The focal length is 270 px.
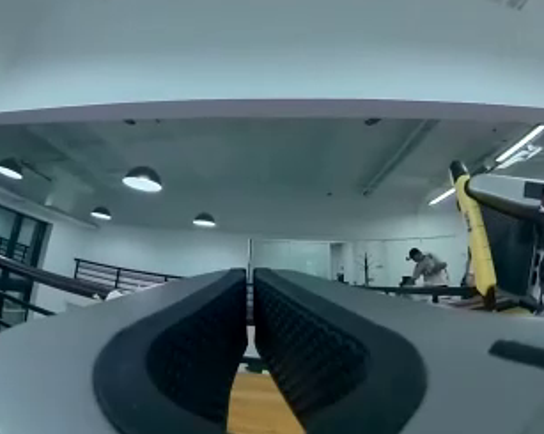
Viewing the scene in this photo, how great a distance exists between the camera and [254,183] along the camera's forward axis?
23.324ft

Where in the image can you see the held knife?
(475, 232)

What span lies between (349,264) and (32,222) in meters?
9.513

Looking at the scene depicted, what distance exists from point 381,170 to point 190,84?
17.998 ft

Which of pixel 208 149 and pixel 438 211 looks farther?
pixel 438 211

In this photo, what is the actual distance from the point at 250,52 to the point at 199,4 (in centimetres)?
86.2

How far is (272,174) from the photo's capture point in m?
6.563

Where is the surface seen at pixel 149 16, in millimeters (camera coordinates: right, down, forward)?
(-1079, -1709, 1752)

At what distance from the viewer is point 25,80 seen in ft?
5.368

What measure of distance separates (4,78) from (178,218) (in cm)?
639.2

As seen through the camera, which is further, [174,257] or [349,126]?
[174,257]

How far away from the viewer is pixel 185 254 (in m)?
7.871

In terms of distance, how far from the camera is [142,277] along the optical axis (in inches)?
309.89

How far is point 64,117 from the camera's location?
1.663m

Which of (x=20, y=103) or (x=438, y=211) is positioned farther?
(x=438, y=211)

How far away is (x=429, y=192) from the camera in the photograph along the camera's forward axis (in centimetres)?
734.4

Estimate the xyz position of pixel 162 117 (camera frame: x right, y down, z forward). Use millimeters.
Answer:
(-766, -665, 1664)

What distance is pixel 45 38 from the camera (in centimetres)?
177.7
